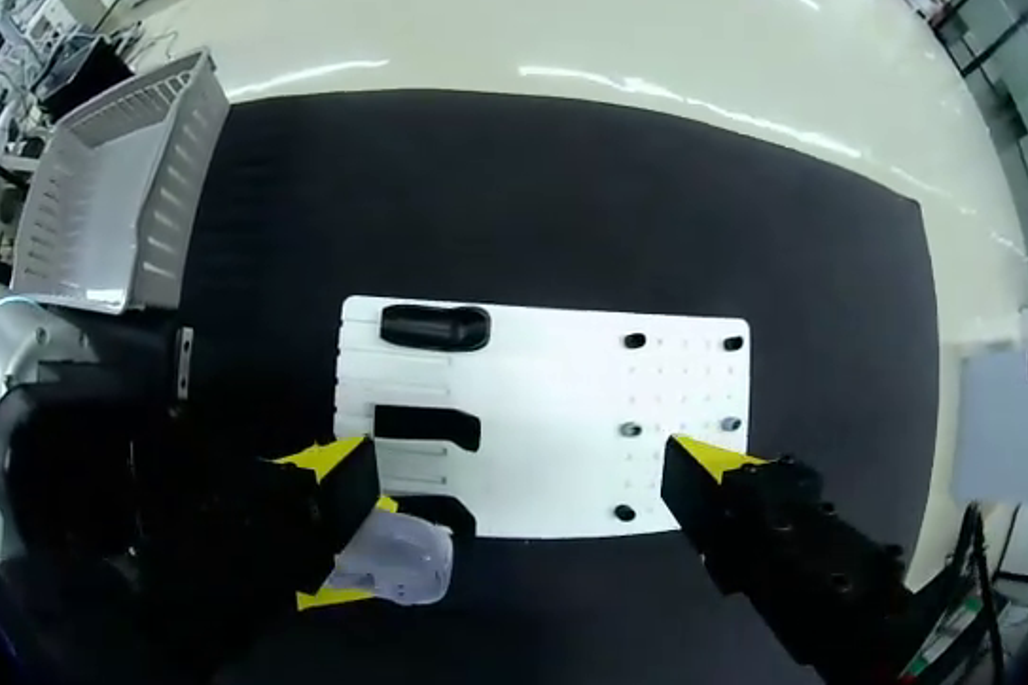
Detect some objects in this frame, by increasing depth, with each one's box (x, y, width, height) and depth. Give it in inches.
black tool handle: [381, 305, 109, 47], 9.0 in
white pegboard: [335, 297, 415, 242], 10.0 in

